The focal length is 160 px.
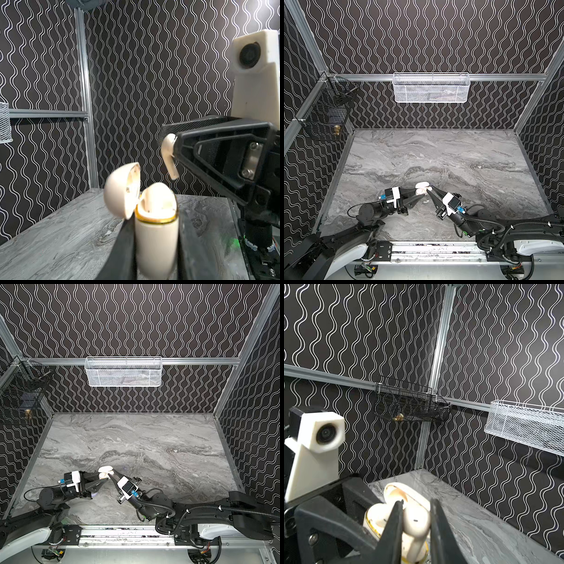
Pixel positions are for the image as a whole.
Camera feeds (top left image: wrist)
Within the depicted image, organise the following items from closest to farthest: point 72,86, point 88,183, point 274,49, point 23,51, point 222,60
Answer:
point 274,49 < point 222,60 < point 23,51 < point 72,86 < point 88,183

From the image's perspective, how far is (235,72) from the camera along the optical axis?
0.137 meters

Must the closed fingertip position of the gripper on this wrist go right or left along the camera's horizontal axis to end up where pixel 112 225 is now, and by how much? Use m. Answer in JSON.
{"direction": "left", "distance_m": 0.105}

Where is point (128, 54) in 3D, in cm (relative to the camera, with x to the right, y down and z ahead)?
(-5.3, -41.4, 79.9)

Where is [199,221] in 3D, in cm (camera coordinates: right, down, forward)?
(20.7, 26.1, 53.1)

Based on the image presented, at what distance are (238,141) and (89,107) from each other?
91.7 centimetres

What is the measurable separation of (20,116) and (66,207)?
0.396 metres

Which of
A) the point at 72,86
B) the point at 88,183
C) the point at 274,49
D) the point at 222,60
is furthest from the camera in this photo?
the point at 88,183

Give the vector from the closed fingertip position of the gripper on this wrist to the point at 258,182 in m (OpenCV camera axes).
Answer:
(0.086, -0.013, 0.023)

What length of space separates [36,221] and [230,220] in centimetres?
75.1

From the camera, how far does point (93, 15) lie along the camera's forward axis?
33.99 inches

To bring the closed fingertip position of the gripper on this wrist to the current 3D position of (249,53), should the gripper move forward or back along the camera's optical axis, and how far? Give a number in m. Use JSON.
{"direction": "forward", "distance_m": 0.027}

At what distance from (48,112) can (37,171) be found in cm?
23.4

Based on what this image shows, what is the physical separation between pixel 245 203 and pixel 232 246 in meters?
0.407

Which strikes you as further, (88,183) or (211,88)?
(88,183)

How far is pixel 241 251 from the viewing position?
39.8 cm

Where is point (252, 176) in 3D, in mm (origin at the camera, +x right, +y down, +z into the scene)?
(91, 28, 118)

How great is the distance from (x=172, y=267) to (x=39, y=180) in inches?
31.24

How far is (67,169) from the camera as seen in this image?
84.8 cm

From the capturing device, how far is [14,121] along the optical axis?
64.5 cm

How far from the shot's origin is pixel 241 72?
13.1 cm

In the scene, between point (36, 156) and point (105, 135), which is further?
point (105, 135)

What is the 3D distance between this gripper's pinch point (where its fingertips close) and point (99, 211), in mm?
653

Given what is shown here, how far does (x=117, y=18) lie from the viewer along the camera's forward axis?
80.0cm

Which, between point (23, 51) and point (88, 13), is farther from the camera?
point (88, 13)

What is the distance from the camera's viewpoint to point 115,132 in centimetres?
90.4

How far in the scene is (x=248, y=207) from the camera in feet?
0.396
